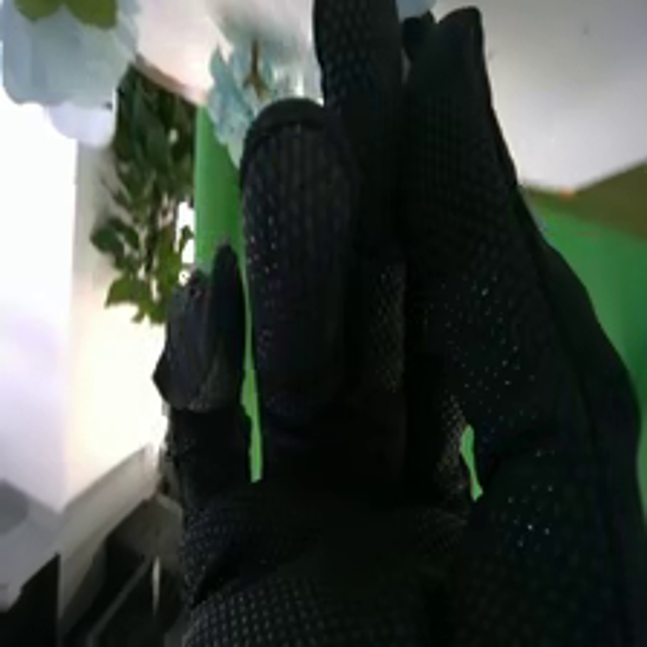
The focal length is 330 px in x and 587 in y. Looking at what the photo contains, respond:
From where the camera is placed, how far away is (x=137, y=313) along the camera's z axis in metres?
2.60

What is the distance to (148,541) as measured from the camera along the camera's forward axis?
259.3cm

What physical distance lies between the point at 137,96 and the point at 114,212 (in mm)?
501

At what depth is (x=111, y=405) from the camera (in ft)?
8.34

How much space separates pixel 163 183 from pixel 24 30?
260.7 cm

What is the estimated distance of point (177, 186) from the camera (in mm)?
2455

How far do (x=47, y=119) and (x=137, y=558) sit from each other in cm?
187.7

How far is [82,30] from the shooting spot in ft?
0.36

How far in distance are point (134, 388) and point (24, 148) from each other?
1.17 m

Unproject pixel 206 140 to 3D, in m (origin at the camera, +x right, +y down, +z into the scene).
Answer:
(-0.441, -0.374, 1.195)

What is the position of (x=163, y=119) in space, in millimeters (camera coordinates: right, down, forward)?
(-1180, -818, 2343)

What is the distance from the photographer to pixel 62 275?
219.4 cm

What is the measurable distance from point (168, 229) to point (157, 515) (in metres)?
1.35

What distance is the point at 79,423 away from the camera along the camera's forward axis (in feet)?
7.71

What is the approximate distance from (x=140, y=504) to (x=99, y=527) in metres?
0.31

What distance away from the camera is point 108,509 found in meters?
2.61

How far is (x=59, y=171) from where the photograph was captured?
2.13 metres

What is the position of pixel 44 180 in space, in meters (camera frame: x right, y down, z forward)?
(-1.870, -0.525, 2.146)
